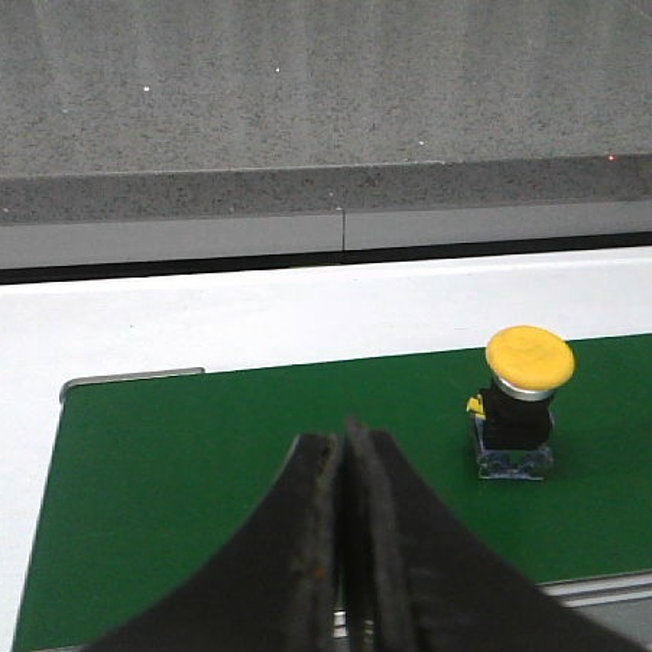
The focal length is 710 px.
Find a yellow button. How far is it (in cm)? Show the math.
Position in the image: (526, 354)
Edges: (486, 357), (573, 357)
Apparent size = 573 - 486 = 87 px
True size ≈ 3.7 cm
Distance from the camera = focal length * true size / apparent size = 710 * 3.7 / 87 = 30.2 cm
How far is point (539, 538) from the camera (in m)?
0.327
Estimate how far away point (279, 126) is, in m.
0.588
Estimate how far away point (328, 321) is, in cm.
54.8
